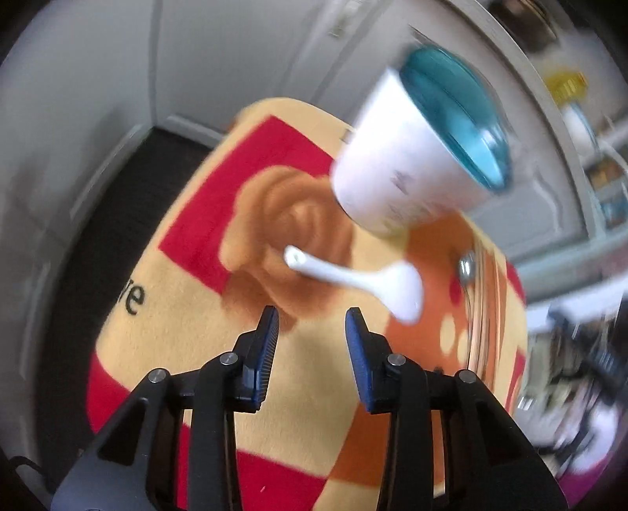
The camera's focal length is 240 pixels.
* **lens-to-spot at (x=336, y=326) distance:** 0.170 metres
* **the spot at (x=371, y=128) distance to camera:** 0.138 metres
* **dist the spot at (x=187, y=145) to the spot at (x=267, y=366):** 0.805 metres
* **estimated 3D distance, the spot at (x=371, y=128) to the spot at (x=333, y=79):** 0.369 metres
